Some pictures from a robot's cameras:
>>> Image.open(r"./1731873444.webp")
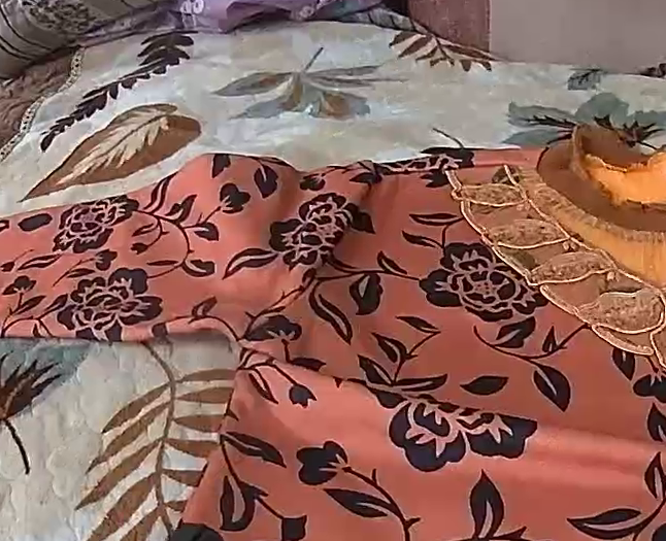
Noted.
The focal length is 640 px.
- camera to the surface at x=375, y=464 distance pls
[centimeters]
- The z-distance from the camera to the surface at x=375, y=464 is 28.3 cm.
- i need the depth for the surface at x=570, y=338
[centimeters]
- In camera coordinates, the surface at x=570, y=338 has a depth of 33.8 cm.
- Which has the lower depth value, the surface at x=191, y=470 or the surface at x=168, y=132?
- Of the surface at x=191, y=470 and the surface at x=168, y=132, the one in front from the camera's view is the surface at x=191, y=470.
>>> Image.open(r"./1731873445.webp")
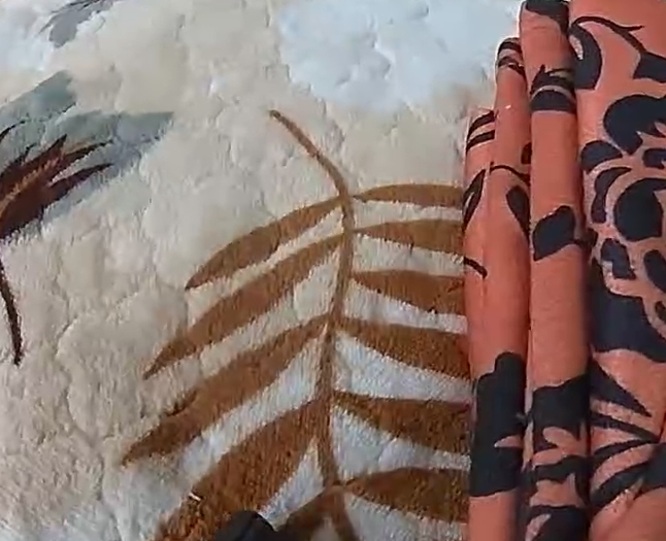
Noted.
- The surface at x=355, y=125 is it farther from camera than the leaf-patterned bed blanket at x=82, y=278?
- Yes
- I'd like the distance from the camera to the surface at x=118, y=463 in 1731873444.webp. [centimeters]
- Measured from the camera, the surface at x=118, y=463 in 1731873444.webp is 30.2 cm away.
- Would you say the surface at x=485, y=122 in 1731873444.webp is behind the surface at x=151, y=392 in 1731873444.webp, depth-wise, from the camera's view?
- Yes
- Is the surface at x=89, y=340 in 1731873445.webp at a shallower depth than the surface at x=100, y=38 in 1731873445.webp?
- Yes
